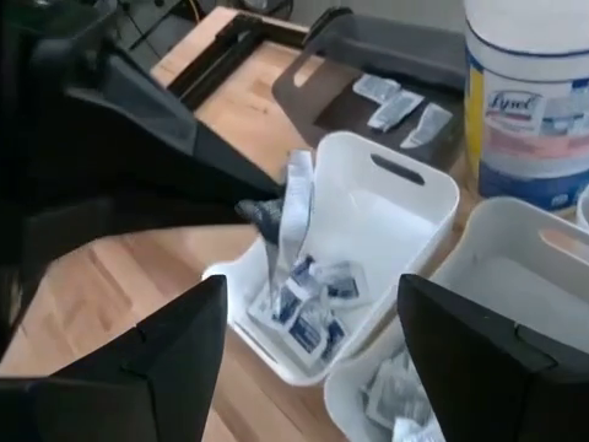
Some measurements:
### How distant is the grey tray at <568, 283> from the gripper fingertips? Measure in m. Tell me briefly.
That's about 0.274 m.

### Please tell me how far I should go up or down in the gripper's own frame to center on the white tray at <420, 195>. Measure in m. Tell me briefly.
You'd move 0.047 m down.

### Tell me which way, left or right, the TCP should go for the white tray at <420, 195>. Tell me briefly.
From what I can see, right.

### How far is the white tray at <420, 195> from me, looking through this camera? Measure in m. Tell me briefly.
I'd say 0.350 m.

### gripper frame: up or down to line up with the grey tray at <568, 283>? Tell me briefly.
It's down.

